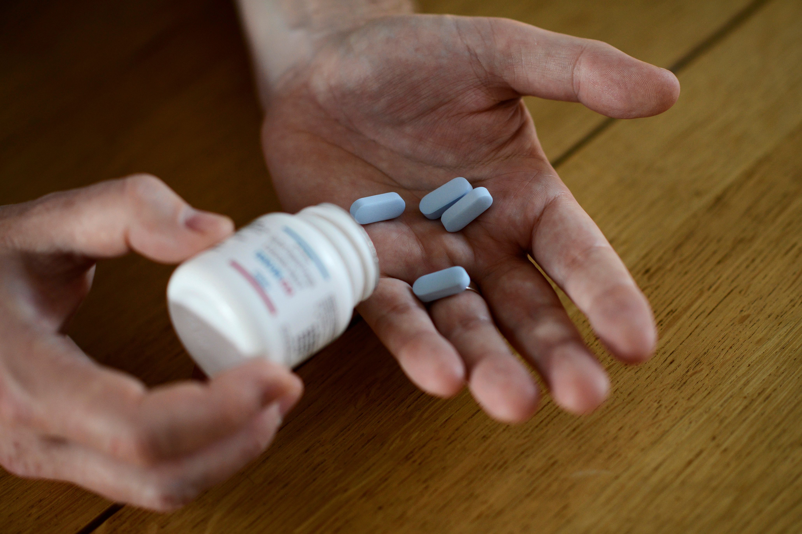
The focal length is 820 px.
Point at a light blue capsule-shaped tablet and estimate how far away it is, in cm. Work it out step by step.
Position in the image: (378, 208)
Opposite edges: (351, 213), (404, 202)
Apparent span = sqrt((404 - 351)**2 + (213 - 202)**2) = 54 px
Real span ~ 1.8 cm
Distance from the camera = focal length * real span / apparent span = 820 * 1.8 / 54 = 27.3 cm
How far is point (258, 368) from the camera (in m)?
0.193
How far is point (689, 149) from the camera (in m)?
0.310
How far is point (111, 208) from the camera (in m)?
0.216
